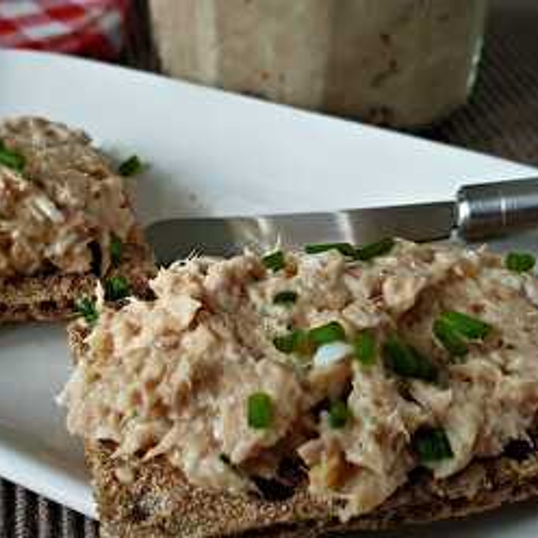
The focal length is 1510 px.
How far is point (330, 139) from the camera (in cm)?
41.7
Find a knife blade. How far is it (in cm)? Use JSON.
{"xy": [298, 231], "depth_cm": 39.0}
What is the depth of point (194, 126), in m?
0.430
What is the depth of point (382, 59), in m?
0.442
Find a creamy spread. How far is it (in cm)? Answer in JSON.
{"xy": [385, 402], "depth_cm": 30.6}
